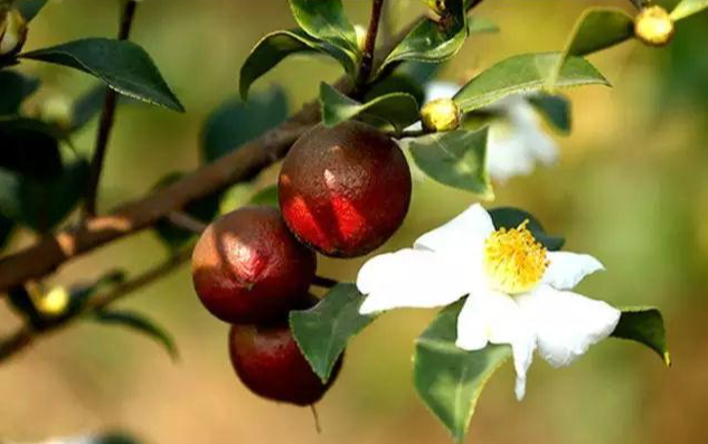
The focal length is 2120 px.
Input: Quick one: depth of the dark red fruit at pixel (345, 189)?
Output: Around 21.2 inches
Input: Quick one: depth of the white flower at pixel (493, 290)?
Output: Around 22.2 inches
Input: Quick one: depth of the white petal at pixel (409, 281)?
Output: Around 21.8 inches
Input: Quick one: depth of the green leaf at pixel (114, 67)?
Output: Around 22.4 inches
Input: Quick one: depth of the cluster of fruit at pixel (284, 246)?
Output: Around 22.0 inches
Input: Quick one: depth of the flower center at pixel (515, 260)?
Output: Around 22.2 inches
